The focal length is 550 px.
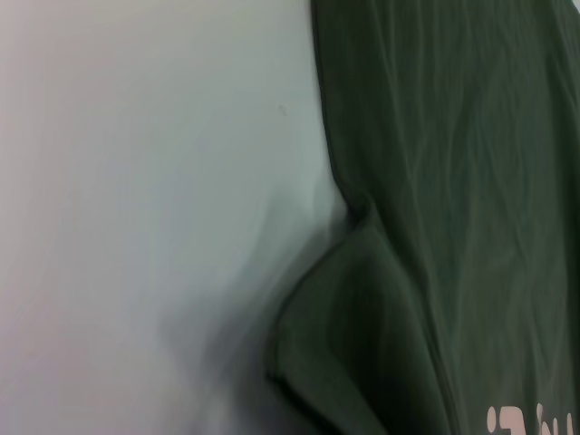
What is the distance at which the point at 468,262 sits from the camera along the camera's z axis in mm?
299

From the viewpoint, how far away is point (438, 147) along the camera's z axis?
29.4 cm

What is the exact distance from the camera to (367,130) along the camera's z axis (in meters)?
0.231

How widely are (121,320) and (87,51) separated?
7.0 cm

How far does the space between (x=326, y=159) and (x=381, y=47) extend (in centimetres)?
6.5

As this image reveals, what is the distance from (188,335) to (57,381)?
3.8cm

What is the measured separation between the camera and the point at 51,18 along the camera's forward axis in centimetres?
13.8

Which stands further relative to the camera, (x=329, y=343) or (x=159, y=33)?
(x=329, y=343)

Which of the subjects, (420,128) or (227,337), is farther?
(420,128)

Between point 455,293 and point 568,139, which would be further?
point 568,139

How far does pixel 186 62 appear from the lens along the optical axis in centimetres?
17.0

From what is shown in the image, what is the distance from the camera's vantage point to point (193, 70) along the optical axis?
0.564 ft

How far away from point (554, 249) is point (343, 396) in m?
0.293

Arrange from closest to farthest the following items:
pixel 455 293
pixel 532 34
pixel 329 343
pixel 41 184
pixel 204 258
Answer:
1. pixel 41 184
2. pixel 204 258
3. pixel 329 343
4. pixel 455 293
5. pixel 532 34

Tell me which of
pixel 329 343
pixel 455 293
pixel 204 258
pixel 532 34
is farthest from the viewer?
pixel 532 34

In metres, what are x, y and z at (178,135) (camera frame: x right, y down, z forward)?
(-0.031, -0.025, 0.163)

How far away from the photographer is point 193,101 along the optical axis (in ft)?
0.558

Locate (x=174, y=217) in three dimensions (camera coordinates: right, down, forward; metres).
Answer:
(-0.031, -0.001, 0.158)

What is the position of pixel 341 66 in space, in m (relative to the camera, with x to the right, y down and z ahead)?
(0.024, -0.064, 0.229)

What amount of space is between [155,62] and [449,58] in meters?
0.216

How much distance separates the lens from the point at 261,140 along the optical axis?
192 mm

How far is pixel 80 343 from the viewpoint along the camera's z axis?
131 mm

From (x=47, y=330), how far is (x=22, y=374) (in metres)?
0.011
